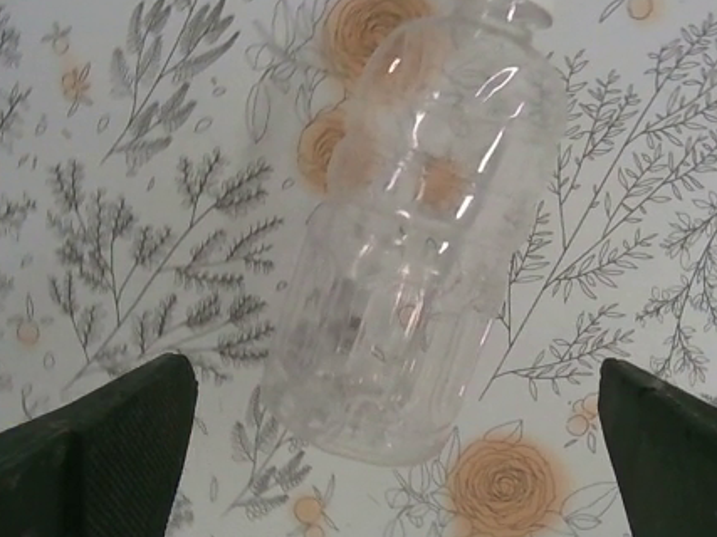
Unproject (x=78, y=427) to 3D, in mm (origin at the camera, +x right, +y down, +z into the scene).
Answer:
(-43, 25, 103)

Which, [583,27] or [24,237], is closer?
[583,27]

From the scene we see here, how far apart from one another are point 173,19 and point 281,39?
0.039m

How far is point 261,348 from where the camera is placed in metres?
0.252

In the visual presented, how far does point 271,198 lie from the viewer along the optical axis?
24.2cm

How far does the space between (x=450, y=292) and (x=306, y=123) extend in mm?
80

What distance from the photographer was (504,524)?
0.833 feet

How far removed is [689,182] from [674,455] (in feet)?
0.501

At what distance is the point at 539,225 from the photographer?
23.4cm

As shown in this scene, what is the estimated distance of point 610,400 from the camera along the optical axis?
13.6 centimetres

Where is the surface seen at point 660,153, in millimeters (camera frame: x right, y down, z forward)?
(106, -40, 226)

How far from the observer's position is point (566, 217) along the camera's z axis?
0.233 metres

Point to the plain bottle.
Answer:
(420, 220)

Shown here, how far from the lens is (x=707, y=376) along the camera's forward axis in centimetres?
23.6

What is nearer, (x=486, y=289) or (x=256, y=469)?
(x=486, y=289)

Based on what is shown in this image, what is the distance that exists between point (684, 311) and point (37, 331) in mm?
245

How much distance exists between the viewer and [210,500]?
264 millimetres

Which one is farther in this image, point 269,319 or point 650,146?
point 269,319
